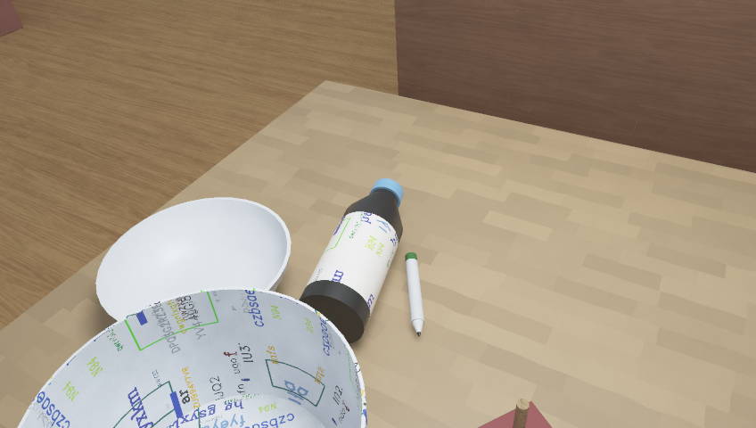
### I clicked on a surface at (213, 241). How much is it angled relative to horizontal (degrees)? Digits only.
37

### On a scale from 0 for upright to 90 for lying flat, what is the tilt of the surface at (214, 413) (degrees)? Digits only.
90

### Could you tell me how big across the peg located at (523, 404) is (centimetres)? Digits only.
0.7

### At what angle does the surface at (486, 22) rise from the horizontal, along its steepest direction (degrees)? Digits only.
90

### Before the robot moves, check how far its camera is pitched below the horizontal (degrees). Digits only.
40

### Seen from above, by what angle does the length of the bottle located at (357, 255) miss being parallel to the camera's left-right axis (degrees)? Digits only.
73

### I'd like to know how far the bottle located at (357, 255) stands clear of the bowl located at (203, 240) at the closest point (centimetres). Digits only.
2.1

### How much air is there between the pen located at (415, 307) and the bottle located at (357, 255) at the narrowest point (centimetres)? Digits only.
1.0

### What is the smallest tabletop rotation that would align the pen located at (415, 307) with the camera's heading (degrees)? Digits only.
1

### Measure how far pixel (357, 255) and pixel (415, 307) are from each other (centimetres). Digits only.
6.2

